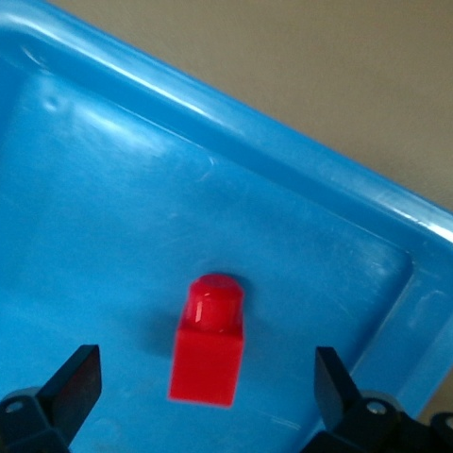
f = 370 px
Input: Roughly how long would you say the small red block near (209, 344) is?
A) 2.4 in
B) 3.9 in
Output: A) 2.4 in
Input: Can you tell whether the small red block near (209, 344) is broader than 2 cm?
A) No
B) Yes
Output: B) Yes
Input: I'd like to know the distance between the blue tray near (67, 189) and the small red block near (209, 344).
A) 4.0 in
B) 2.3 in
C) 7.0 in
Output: A) 4.0 in
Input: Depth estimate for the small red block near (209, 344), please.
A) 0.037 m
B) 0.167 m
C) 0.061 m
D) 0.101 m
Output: B) 0.167 m
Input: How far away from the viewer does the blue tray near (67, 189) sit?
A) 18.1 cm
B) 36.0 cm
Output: A) 18.1 cm
